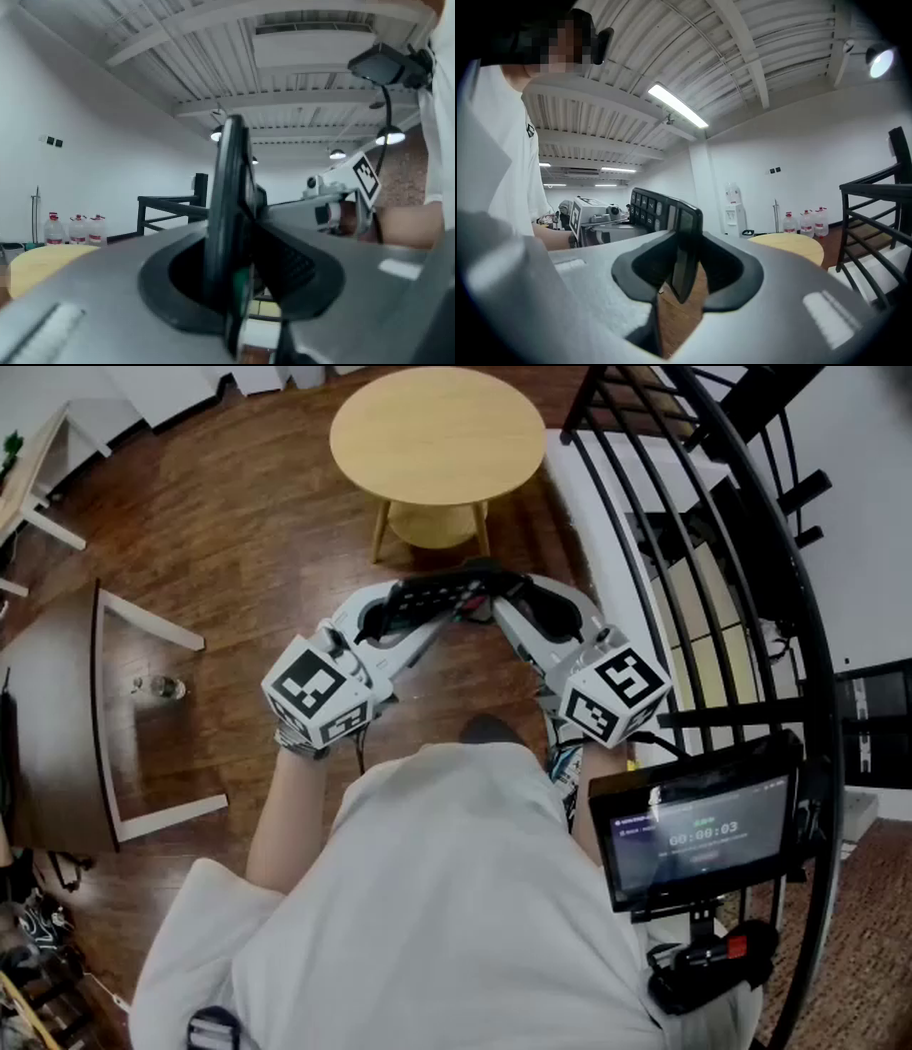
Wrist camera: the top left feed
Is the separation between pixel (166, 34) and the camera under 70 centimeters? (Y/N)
N
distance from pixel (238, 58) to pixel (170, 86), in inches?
55.2 inches
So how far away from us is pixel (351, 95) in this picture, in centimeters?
190.2 centimeters
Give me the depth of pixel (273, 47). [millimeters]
1142 millimeters
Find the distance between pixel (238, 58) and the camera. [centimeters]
162.8 centimeters
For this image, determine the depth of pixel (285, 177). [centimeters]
521.7 centimeters
